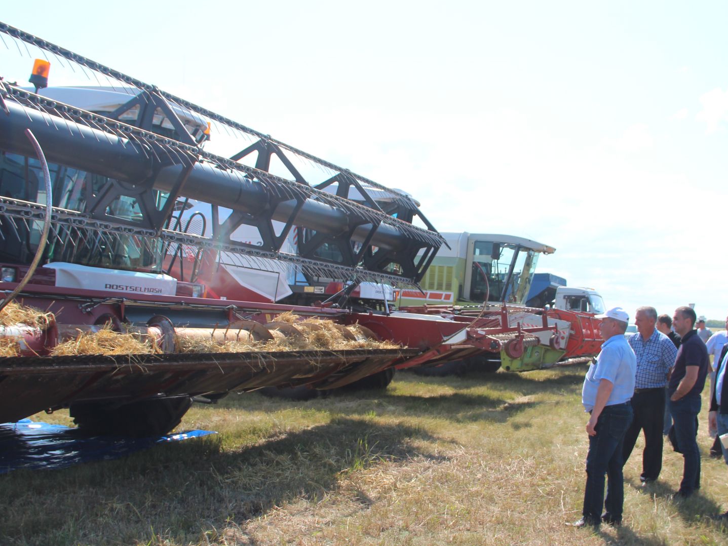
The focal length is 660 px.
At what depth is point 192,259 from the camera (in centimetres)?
746

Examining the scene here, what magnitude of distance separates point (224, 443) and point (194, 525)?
1.98m

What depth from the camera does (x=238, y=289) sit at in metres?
9.27

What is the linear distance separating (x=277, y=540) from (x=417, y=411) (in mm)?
4377

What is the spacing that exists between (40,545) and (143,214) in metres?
2.93

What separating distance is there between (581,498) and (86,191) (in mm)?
4893

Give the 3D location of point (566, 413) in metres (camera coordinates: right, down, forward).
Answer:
(2.61, 1.82, 8.39)

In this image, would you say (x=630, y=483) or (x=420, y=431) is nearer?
(x=630, y=483)

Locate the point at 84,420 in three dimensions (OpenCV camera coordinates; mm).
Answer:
(-2542, 1350, 6089)

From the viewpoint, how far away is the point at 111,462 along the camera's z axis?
16.3 feet

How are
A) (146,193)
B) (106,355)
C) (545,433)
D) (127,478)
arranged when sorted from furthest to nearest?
(545,433)
(146,193)
(127,478)
(106,355)

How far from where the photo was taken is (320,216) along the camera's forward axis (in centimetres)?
730

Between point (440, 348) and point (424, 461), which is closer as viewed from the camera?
point (424, 461)

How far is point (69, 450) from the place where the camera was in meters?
5.47

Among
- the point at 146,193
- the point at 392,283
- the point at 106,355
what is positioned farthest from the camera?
the point at 392,283

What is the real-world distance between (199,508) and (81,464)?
139cm

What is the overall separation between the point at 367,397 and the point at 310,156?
3.29 metres

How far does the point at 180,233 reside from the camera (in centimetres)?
603

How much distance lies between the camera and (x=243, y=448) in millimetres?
5568

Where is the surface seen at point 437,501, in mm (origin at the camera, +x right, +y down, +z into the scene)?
(495, 1528, 4351)

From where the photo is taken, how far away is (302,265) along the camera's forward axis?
7471 mm

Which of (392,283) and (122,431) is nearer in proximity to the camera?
(122,431)

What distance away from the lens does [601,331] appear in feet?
14.0
